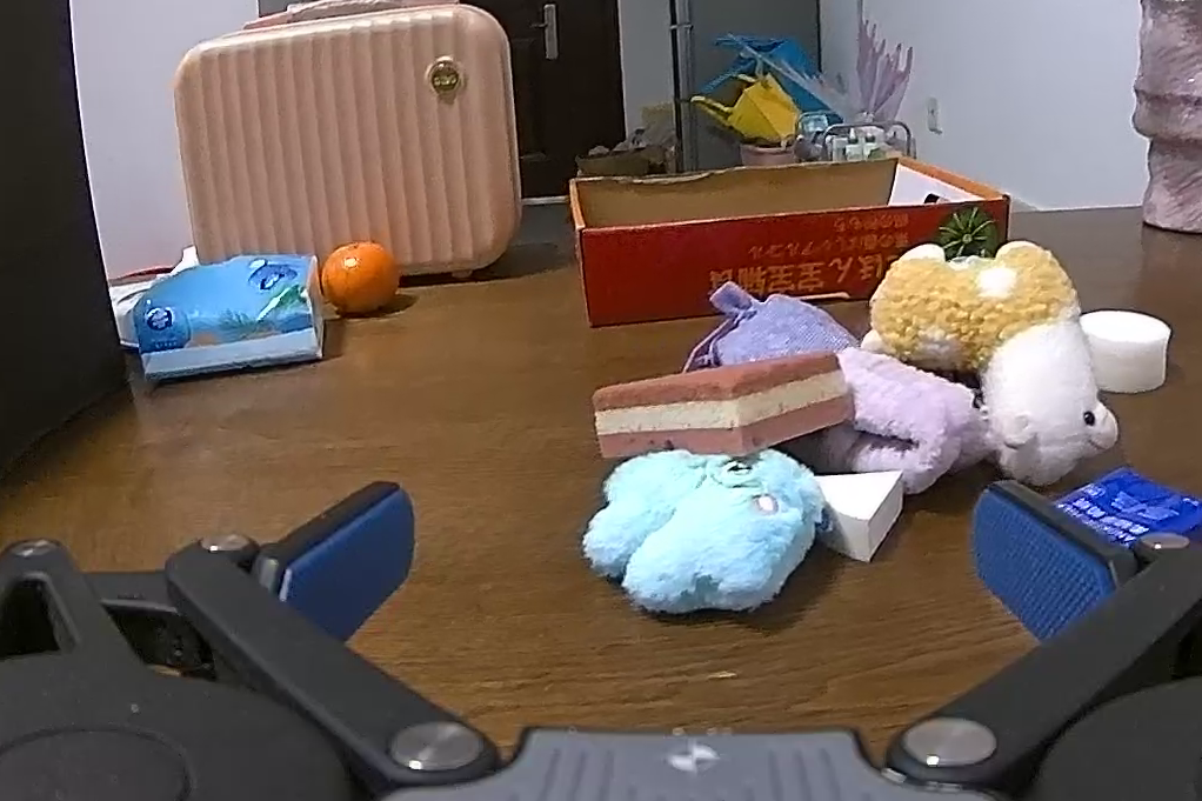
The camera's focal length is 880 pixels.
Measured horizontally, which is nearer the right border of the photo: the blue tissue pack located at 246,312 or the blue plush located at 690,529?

the blue plush

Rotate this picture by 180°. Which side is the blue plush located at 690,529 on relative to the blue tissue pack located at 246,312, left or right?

left

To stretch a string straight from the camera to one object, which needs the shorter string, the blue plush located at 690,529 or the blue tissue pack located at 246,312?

the blue plush

